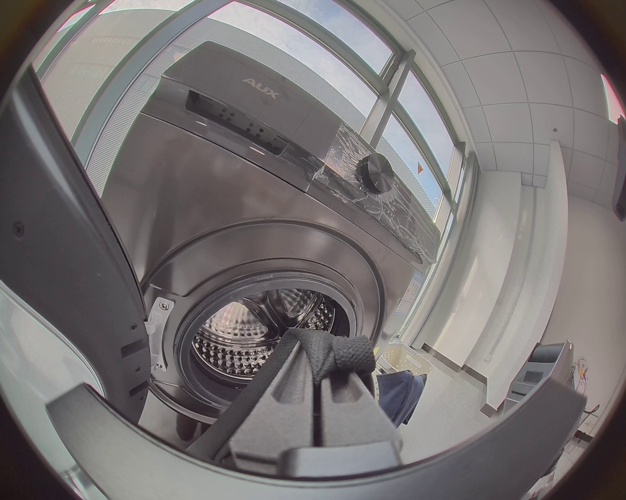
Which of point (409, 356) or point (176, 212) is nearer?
point (176, 212)

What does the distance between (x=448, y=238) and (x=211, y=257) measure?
2486 mm

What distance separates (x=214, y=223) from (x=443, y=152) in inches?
93.12

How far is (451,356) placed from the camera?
4.885ft

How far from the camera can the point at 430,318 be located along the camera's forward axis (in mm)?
1742

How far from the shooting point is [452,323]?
62.99 inches

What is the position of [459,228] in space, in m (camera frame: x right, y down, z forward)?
(1.906, -0.279, 1.742)

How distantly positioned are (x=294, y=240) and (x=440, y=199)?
7.716 feet

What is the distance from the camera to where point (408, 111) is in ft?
3.460

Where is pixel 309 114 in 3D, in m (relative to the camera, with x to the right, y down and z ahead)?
(-0.004, -0.162, 0.169)

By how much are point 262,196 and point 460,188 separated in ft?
8.989

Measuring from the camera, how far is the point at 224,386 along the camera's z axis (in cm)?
26.9

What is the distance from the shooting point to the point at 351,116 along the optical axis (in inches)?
40.28

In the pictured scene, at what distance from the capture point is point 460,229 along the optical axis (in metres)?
1.735

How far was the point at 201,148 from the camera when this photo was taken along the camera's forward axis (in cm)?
13.6

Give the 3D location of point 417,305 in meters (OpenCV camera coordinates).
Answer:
(1.300, 0.694, 1.826)

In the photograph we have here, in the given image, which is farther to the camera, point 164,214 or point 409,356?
point 409,356

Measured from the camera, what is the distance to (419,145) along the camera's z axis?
1248mm

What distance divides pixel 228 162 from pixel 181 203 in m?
0.065

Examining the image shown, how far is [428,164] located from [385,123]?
805 mm

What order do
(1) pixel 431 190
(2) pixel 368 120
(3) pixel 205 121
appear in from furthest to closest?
(1) pixel 431 190, (2) pixel 368 120, (3) pixel 205 121

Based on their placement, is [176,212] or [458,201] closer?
[176,212]

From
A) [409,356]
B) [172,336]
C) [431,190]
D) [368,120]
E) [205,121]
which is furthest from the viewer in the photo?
[431,190]
